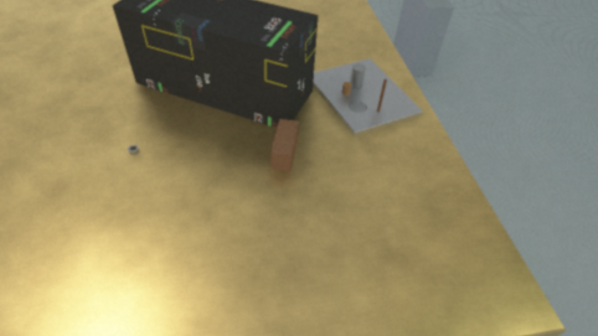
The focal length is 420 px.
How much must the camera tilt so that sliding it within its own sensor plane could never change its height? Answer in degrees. 44
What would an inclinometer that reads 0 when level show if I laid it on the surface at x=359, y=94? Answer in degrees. 2
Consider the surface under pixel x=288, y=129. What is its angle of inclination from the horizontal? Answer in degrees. 1
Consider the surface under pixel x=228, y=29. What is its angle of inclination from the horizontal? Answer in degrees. 1
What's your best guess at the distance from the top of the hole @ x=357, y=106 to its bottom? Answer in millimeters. 5
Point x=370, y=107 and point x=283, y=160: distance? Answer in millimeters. 176
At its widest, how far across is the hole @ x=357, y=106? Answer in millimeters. 28
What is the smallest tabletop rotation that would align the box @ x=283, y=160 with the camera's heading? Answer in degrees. 6
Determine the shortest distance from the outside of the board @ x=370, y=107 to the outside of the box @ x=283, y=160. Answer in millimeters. 73
